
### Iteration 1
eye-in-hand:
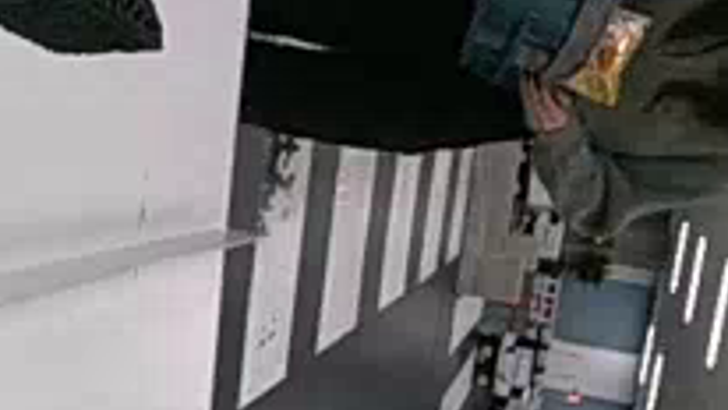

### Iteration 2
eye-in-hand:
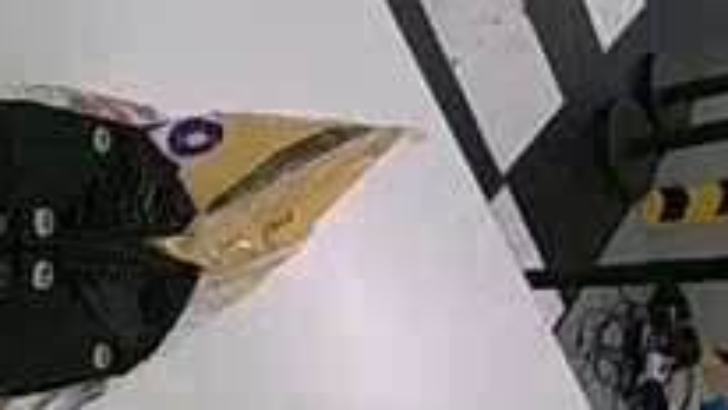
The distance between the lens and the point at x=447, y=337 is 57 centimeters.
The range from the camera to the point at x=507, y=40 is 200 centimeters.
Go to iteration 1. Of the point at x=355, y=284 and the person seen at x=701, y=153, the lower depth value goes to the person seen at x=701, y=153.
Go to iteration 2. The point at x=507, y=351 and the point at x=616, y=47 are 205 centimeters apart.
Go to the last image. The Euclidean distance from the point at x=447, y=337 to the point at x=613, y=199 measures 191 centimeters.
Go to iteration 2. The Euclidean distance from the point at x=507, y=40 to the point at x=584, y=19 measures 45 centimeters.
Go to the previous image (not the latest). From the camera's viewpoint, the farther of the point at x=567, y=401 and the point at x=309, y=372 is the point at x=567, y=401.
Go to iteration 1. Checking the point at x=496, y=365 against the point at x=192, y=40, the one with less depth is the point at x=192, y=40.
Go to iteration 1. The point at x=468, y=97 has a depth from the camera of 153 centimeters.
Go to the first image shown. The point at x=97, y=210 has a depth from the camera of 56 centimeters.
